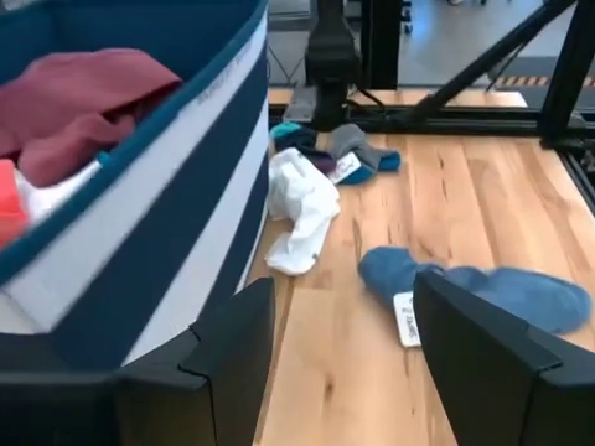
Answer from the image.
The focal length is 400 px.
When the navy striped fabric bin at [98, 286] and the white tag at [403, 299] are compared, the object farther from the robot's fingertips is the white tag.
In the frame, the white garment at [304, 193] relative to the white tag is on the left.
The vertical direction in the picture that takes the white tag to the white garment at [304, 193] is up.
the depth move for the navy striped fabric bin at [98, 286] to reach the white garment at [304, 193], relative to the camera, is farther
